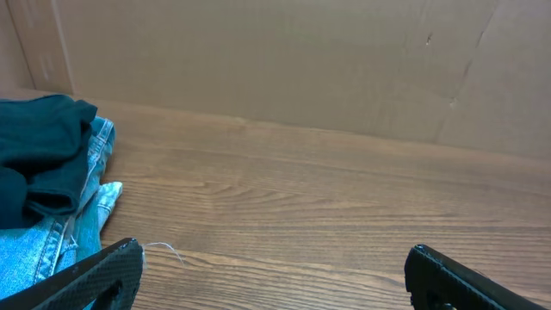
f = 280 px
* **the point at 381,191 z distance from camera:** 44.1 cm
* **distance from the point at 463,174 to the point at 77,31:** 80.4 cm
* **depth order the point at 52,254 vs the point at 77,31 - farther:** the point at 77,31
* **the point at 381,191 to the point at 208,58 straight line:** 41.4 cm
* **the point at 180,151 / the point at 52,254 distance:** 27.4 cm
